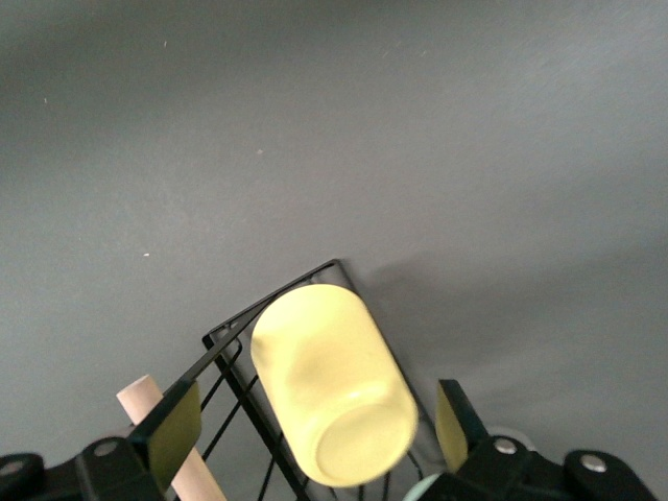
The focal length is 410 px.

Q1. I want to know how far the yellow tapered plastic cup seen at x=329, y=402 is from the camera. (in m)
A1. 0.175

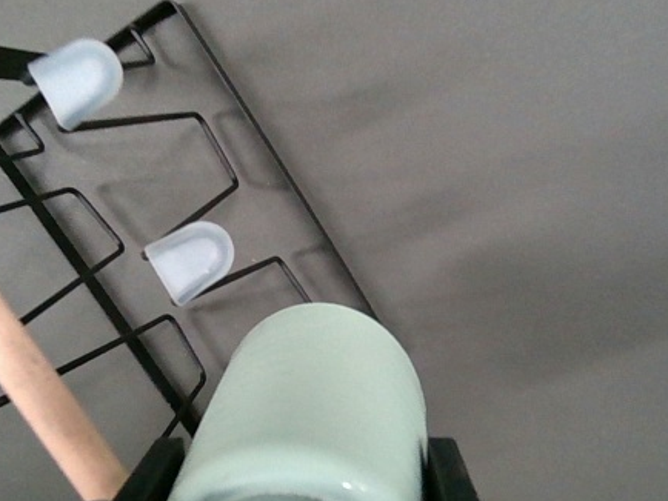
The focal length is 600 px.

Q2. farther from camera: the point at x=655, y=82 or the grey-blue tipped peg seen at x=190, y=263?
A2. point at x=655, y=82

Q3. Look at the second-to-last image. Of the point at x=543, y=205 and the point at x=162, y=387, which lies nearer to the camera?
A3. point at x=543, y=205

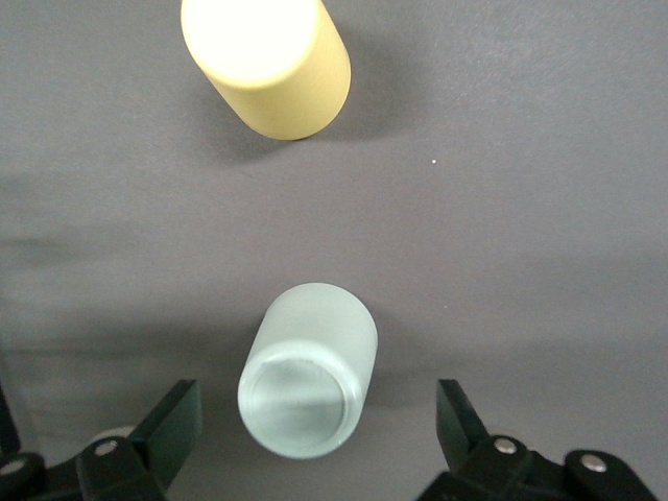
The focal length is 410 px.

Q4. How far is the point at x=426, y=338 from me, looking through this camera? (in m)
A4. 0.261

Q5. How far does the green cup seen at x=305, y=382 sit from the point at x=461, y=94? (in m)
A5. 0.187

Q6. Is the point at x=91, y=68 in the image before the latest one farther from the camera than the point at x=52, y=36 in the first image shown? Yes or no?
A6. No

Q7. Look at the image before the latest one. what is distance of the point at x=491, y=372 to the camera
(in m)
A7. 0.348

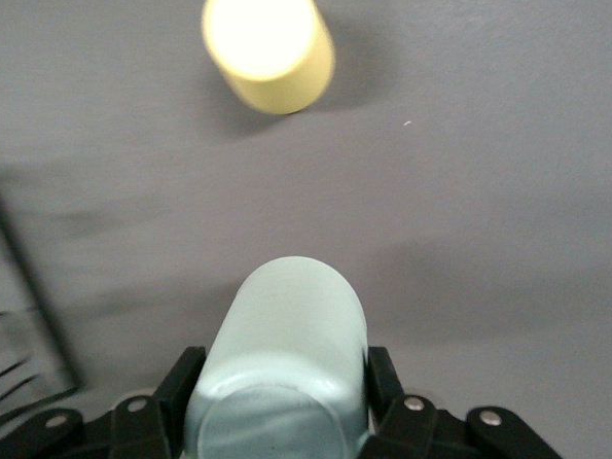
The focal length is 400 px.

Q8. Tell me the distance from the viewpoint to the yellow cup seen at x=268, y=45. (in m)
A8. 0.205

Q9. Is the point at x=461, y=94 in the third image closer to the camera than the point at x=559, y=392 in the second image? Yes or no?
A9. Yes

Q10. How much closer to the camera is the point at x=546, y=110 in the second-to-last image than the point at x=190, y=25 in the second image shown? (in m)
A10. 0.072

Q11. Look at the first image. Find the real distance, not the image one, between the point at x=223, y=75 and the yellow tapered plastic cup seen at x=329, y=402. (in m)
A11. 0.255

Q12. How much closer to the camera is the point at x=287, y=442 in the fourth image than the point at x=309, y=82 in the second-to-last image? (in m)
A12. 0.061

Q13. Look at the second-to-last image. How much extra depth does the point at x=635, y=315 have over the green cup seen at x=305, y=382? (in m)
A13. 0.081

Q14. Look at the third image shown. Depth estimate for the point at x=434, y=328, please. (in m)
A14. 0.260

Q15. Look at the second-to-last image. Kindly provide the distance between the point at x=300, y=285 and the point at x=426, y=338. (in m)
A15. 0.088

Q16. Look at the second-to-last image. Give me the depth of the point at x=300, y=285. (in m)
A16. 0.259

